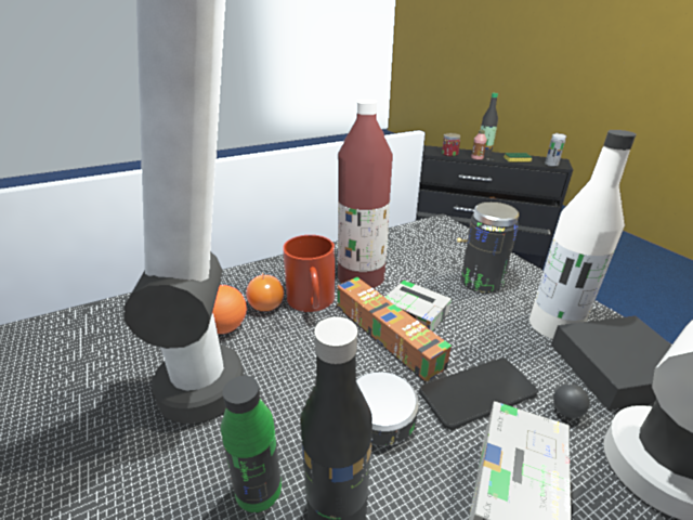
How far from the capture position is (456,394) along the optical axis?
0.52 meters

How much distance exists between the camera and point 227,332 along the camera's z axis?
2.018ft

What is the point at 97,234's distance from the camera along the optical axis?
762 mm

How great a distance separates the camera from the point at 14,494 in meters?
0.42

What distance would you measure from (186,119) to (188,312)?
7.43 inches

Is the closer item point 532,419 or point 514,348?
point 532,419

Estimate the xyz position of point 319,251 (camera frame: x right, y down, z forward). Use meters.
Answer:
(-0.046, -0.014, 0.706)

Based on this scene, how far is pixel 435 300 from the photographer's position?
66.0 centimetres

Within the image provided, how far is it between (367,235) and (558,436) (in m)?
0.39

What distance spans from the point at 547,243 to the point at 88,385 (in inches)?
80.77

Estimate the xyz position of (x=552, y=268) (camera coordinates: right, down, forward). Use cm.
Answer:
(29.6, 1.2, 59.0)

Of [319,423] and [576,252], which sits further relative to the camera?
[576,252]

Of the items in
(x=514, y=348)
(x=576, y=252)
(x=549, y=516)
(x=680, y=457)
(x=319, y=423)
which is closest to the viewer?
(x=319, y=423)

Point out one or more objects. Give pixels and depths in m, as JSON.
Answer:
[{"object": "bottle", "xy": [584, 243], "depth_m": 0.542}, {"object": "box", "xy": [394, 328], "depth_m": 0.578}]

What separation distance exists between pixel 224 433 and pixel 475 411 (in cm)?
30.3

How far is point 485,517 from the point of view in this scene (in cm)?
34.3

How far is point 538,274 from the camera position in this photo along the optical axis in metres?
0.78

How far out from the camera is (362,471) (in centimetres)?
34.3
